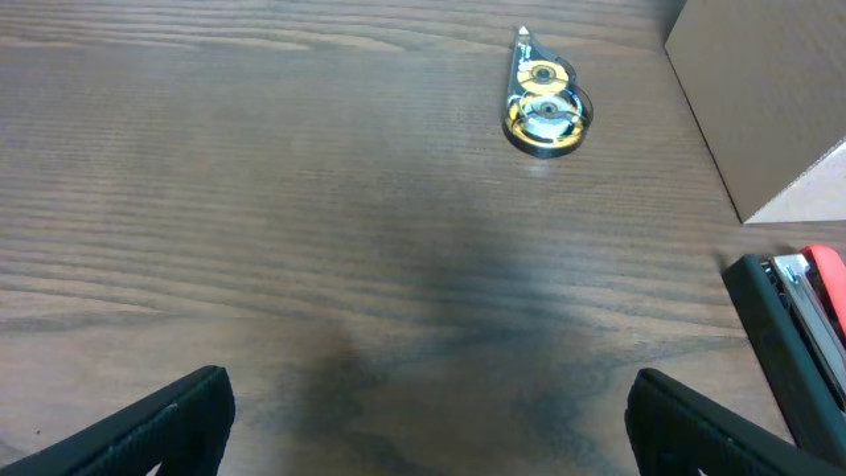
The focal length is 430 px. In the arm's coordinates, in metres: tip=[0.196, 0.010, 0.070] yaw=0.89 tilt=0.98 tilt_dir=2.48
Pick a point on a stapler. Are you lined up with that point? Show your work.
Stapler: at (797, 336)
Spot straight below the gripper: (427, 431)
Offset right in the picture ≈ 0.143 m
Offset up in the picture ≈ 0.032 m
Picture right, in the arm's axes = (cos(yaw), sin(yaw)) = (cos(0.89), sin(0.89)) = (0.629, 0.777)
Picture up, in the arm's axes = (-sin(yaw), cos(yaw)) = (-0.777, 0.629)
Move = offset right × picture right + offset up × picture up = 0.143 × (0.629, 0.777) + 0.032 × (-0.777, 0.629) = (0.065, 0.131) m
Goal = tip + move = (0.196, 0.010) + (0.065, 0.131) = (0.261, 0.141) m
Distance to move = √(0.065² + 0.131²) = 0.146 m
Lined up (within 0.02 m)? 0.146 ≥ 0.02, so no
